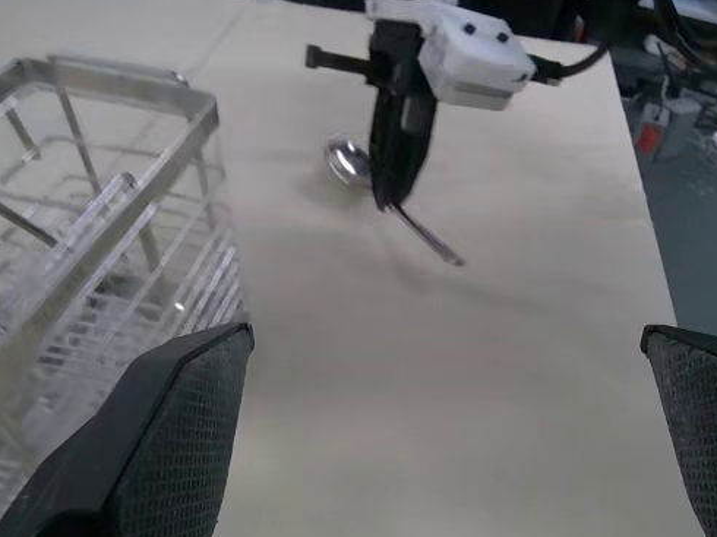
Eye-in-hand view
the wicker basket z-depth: Not in view
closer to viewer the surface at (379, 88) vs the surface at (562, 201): The surface at (379, 88)
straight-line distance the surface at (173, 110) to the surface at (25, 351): 11.9 centimetres
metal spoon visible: YES
